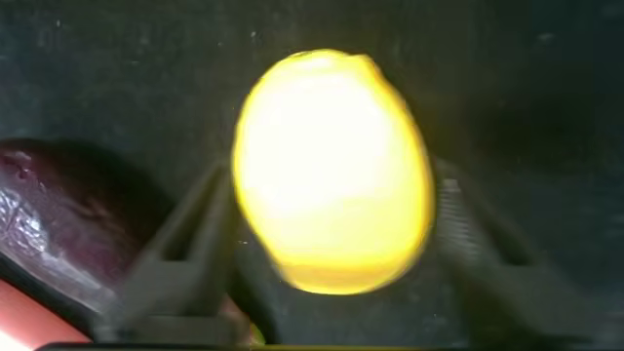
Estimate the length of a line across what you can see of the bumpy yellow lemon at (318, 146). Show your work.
Physical span ~ 7.3 cm
Edges: (279, 62), (384, 283)
Span in the image = sqrt((384 - 279)**2 + (283 - 62)**2) = 245 px
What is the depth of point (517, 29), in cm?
10.8
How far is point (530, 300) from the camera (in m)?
0.067
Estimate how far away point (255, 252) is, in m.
0.155
